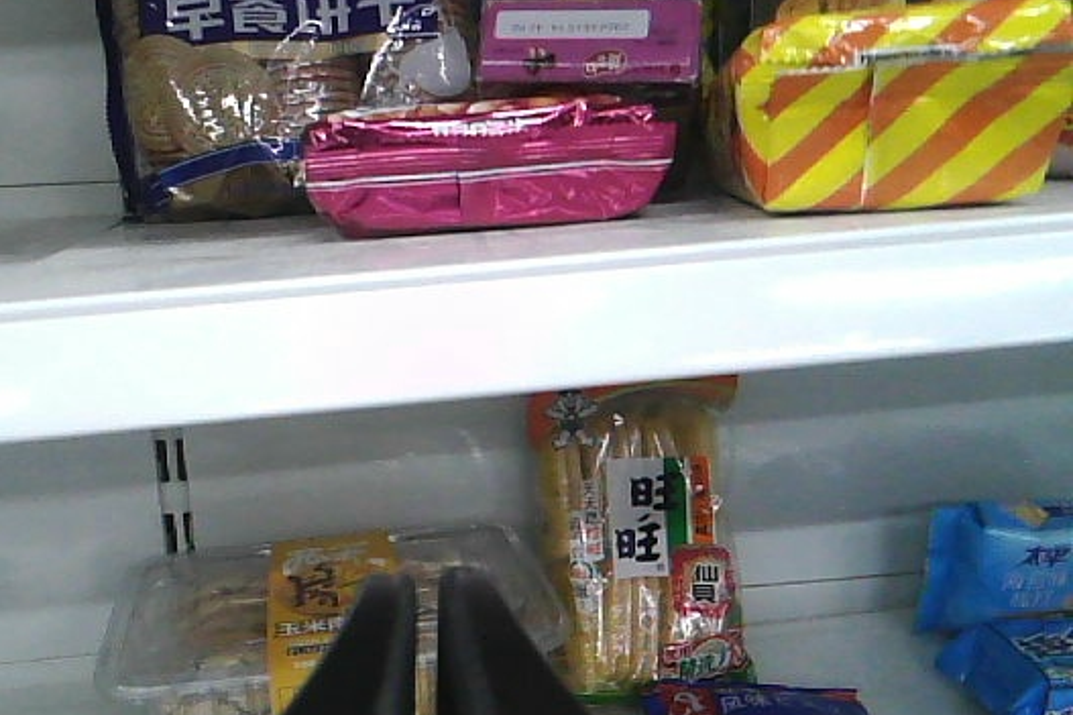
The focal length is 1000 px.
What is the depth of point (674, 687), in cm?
56.3
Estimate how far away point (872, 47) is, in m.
0.274
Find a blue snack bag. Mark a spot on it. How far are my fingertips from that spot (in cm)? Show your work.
Where the fingertips would meet: pixel (426, 648), depth ≈ 12.0 cm
Blue snack bag: pixel (998, 555), depth ≈ 60.7 cm
Forward = object depth - fingertip depth = 60.7 - 12.0 = 48.7 cm
Right of the fingertips ≈ 34.3 cm
Down from the fingertips ≈ 6.4 cm
Distance = √(forward² + right² + down²) = √(48.7² + 34.3² + 6.4²) = 59.9 cm
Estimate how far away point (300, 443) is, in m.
0.622
